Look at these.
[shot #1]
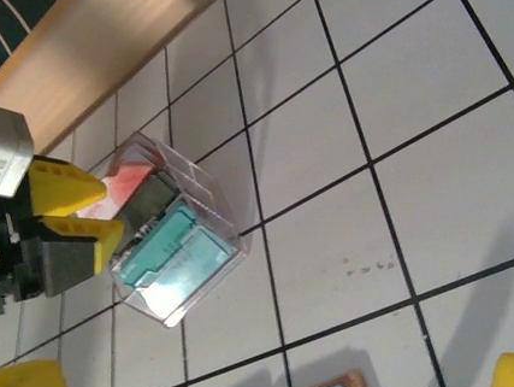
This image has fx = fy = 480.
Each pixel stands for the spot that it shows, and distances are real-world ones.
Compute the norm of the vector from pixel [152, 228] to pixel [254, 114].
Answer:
I'd say 5.4 inches.
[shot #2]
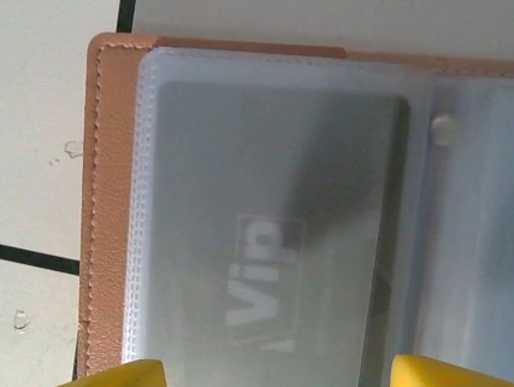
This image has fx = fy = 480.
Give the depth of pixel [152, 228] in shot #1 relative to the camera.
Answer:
That's 15.3 inches.
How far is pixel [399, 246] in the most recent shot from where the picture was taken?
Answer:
4.0 inches from the camera.
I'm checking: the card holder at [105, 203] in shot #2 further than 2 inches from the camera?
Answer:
yes
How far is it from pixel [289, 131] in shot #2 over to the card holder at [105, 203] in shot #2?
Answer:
About 1.9 inches, straight-line.
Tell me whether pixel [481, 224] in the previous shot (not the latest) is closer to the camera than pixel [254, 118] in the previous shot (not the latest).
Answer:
yes
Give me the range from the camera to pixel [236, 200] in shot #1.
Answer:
About 16.1 inches.
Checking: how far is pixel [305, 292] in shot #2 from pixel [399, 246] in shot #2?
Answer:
Roughly 0.9 inches.
